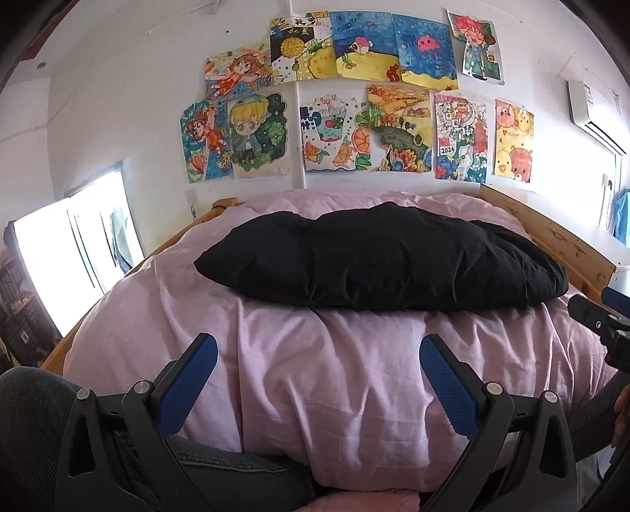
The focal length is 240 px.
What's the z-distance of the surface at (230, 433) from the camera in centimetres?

Around 21.1 cm.

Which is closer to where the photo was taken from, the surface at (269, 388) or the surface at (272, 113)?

The surface at (269, 388), it seems.

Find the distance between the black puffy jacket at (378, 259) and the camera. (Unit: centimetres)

Roughly 24.6 cm from the viewpoint.

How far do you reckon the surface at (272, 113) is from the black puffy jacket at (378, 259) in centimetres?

About 79.8 cm apart.

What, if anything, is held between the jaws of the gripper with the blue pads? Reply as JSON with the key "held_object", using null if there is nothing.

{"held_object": null}

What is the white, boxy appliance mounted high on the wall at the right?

An air conditioner

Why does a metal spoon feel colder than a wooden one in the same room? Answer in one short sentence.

Metal conducts heat away from your hand faster than wood does.

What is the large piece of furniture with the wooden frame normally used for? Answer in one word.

Sleeping

